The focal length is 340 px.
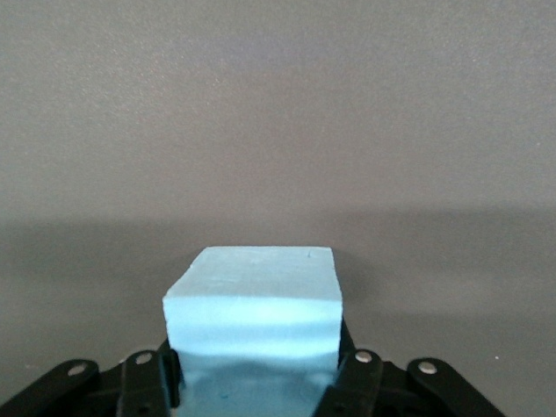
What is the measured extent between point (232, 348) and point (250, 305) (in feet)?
0.059

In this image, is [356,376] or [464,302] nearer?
[356,376]

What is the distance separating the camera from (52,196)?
0.556 ft

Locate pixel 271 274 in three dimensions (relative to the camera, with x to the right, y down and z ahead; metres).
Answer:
(-0.002, 0.026, 0.135)

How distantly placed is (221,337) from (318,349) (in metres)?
0.034

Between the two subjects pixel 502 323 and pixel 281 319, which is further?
pixel 502 323

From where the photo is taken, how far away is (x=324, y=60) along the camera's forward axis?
15.4 cm

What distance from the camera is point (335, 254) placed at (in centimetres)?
16.9

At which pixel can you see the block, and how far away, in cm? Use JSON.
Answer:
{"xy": [255, 301], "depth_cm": 11.5}

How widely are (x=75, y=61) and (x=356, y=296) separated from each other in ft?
0.578

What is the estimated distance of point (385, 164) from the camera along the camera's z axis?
161 mm

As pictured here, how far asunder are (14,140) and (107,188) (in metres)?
0.051

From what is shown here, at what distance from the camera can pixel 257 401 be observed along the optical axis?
12.3 cm

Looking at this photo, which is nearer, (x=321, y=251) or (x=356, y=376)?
(x=356, y=376)

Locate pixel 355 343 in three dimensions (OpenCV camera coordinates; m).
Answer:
(0.040, 0.071, 0.176)

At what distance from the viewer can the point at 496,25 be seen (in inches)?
5.84

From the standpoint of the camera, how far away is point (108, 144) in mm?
164

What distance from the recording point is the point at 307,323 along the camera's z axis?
11.5 cm
